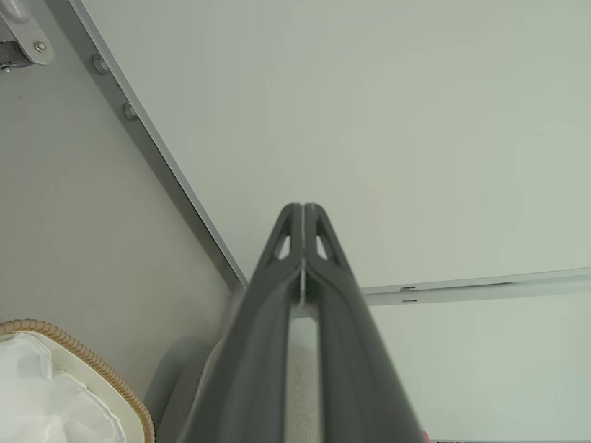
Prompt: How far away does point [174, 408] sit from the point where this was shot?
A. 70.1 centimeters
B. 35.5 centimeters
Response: A. 70.1 centimeters

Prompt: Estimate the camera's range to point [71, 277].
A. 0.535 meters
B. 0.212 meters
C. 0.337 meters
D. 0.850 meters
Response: A. 0.535 meters

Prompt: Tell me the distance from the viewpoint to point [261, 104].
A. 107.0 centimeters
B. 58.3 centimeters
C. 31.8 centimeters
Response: B. 58.3 centimeters

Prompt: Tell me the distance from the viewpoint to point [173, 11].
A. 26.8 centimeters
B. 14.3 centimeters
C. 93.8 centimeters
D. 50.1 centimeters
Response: D. 50.1 centimeters

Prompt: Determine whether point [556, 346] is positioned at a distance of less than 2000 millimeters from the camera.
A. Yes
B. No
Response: A. Yes

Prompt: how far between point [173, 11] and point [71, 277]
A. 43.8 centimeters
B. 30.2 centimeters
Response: A. 43.8 centimeters

